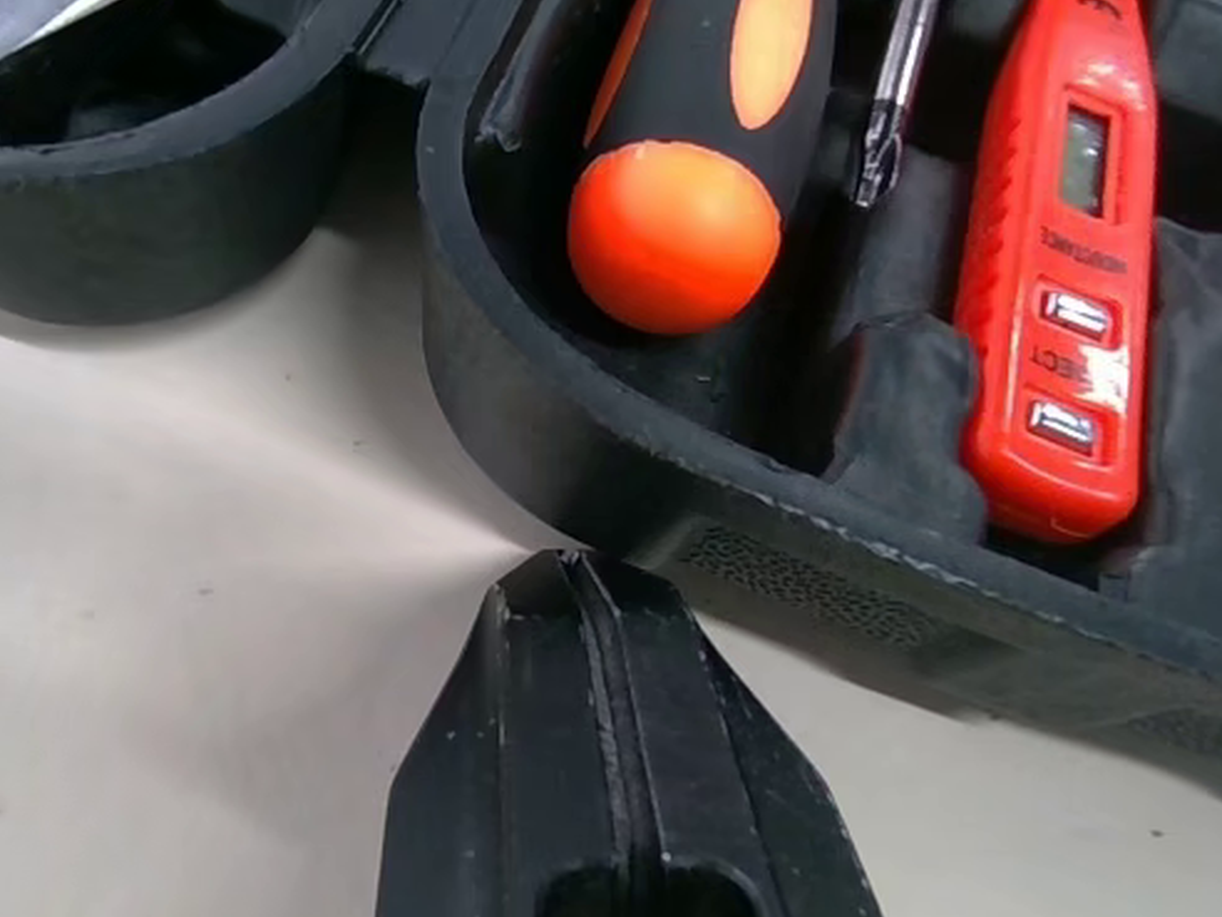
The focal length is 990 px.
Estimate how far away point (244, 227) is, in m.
0.097
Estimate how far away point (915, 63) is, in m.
0.113
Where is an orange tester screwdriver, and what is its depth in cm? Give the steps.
Position in the image: (1051, 234)
Edge pixels: (967, 235), (1153, 242)
Size in the image = sqrt((1153 - 967)^2 + (242 - 235)^2) = 186 px
True size ≈ 1.9 cm
Distance from the camera = focal length * true size / size in the image = 990 * 1.9 / 186 = 10.1 cm
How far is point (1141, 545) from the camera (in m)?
0.089
